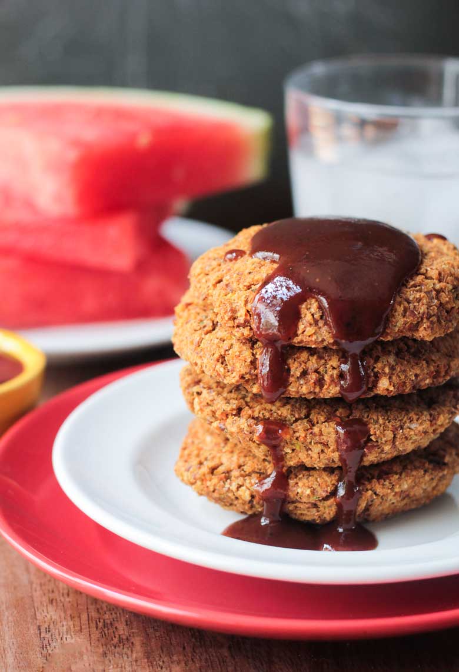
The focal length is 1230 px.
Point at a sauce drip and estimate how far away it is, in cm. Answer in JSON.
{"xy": [352, 320], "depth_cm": 36.9}
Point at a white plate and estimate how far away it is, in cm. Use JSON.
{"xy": [127, 330], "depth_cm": 55.5}
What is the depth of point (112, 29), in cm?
71.8
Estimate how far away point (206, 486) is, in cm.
39.8
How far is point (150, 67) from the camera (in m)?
0.734
